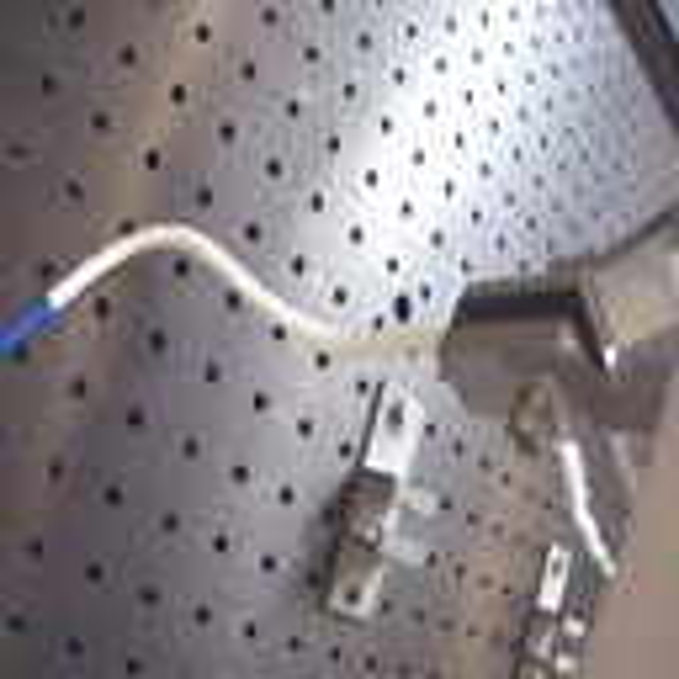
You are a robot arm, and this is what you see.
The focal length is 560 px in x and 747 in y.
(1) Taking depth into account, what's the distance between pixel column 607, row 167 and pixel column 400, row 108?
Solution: Roughly 23.0 cm
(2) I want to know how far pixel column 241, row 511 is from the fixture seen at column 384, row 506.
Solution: Roughly 7.1 cm
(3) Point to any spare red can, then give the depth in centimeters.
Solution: Spare red can not visible
